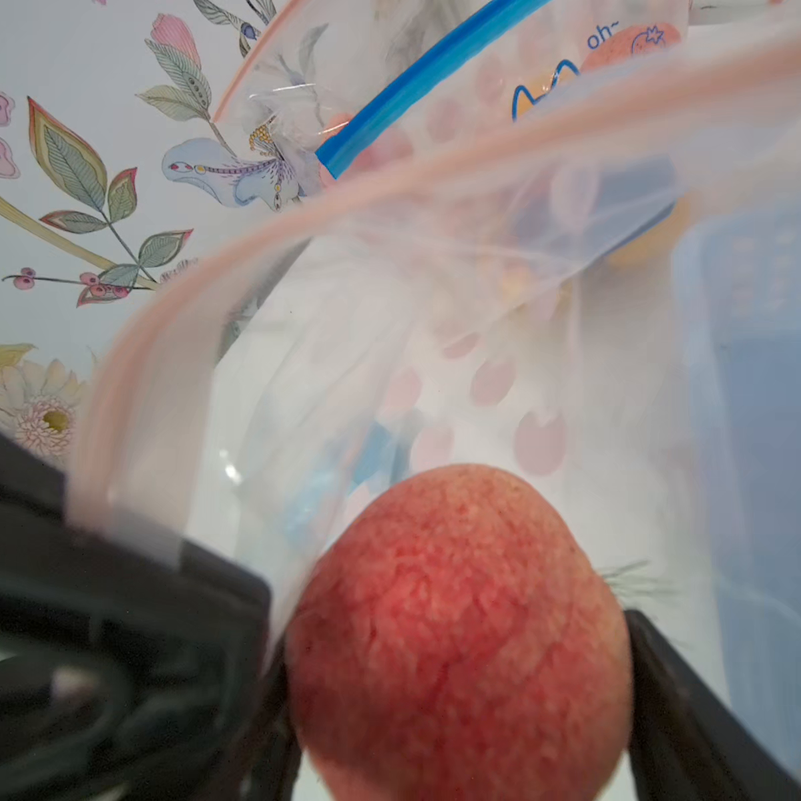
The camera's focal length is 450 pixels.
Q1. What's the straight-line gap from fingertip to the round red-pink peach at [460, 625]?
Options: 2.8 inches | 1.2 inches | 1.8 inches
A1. 1.2 inches

